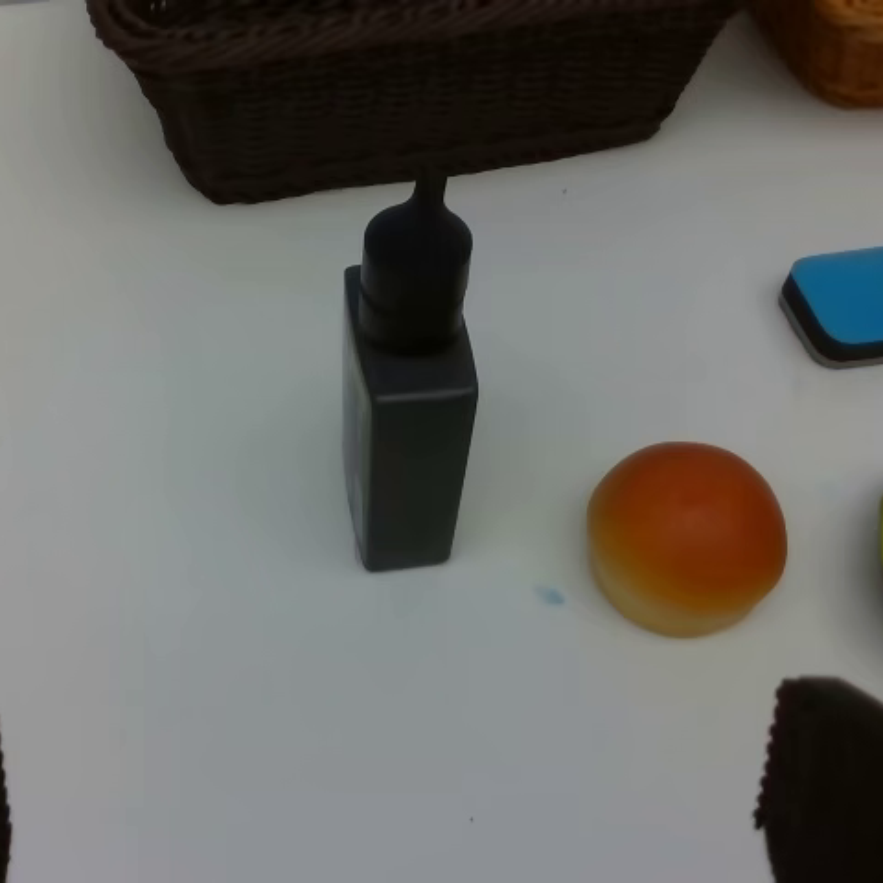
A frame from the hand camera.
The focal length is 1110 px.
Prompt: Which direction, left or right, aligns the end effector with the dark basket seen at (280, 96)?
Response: left

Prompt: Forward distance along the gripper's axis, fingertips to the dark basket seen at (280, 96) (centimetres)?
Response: approx. 41.0 cm

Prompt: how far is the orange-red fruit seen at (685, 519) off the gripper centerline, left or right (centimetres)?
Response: right: 10.8 cm

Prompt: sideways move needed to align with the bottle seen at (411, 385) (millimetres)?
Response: right: 15 mm

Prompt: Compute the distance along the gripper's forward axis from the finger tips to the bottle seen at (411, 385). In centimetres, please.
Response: approx. 21.0 cm

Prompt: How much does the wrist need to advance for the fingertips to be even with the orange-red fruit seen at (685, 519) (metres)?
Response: approx. 0.231 m

